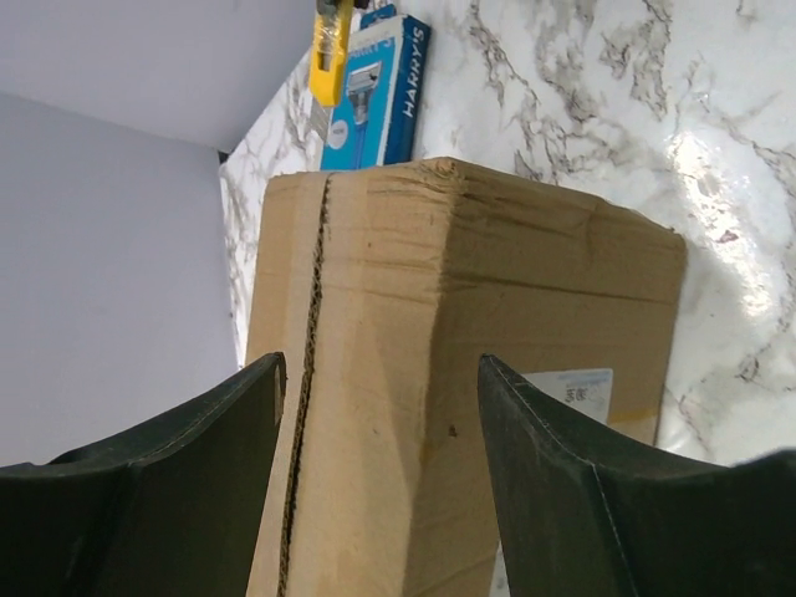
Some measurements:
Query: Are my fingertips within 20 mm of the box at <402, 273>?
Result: No.
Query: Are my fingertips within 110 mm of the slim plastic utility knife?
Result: No.
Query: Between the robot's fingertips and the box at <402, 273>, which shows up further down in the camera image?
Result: The robot's fingertips.
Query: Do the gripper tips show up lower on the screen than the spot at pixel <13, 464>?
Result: No.
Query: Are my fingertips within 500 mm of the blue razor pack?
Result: Yes.
